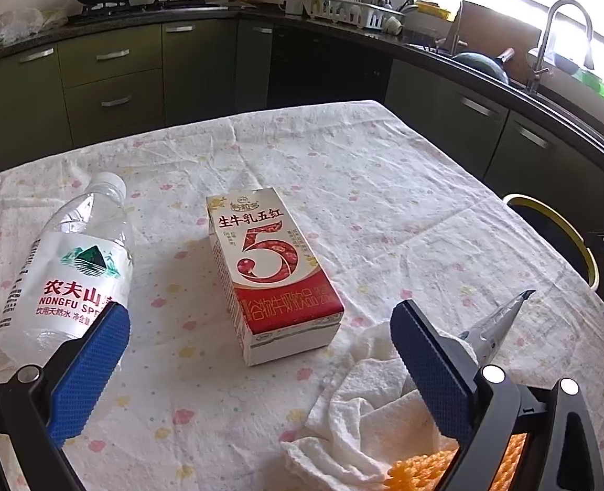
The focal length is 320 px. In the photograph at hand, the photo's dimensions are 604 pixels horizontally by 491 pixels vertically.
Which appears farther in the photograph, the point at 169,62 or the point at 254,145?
the point at 169,62

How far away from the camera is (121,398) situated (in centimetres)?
13.9

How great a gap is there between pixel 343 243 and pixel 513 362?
17.0 cm

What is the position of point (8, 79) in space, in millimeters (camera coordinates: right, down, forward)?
(-1111, -627, 724)

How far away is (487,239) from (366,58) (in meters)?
0.887

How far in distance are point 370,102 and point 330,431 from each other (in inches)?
18.11

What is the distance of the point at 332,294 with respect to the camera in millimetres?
170

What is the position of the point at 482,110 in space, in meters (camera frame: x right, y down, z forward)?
(0.507, -0.349, 0.729)

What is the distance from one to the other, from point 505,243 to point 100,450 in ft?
1.241

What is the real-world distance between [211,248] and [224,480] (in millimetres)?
158

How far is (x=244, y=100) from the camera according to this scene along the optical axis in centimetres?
150.6

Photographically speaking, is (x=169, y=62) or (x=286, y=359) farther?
(x=169, y=62)

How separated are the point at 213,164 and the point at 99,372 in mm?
261

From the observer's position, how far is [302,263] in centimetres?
18.4

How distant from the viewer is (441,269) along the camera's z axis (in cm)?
25.4

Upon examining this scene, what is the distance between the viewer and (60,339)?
103 millimetres

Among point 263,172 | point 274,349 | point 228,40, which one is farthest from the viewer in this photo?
point 228,40

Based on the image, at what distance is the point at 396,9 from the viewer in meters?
1.158

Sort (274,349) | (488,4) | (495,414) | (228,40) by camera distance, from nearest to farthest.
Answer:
(495,414), (274,349), (488,4), (228,40)

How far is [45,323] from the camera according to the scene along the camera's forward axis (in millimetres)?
101

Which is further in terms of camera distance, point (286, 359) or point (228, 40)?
point (228, 40)

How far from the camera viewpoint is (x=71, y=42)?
0.835 m

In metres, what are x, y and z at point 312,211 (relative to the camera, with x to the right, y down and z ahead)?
(0.010, -0.030, 0.282)
